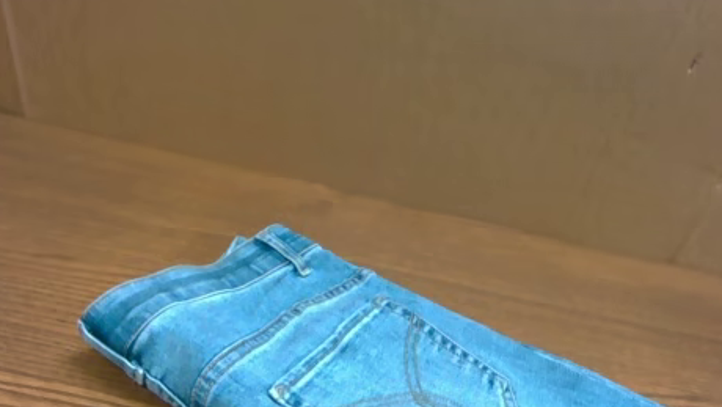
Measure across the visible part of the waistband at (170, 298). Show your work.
True span ≈ 16.6 cm
Edges: (93, 334), (306, 238)
Span in pixels = √((306 − 93)² + (334 − 238)²) = 234 px
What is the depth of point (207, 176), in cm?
56.4
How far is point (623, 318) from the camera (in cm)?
48.0
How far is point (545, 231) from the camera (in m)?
0.62
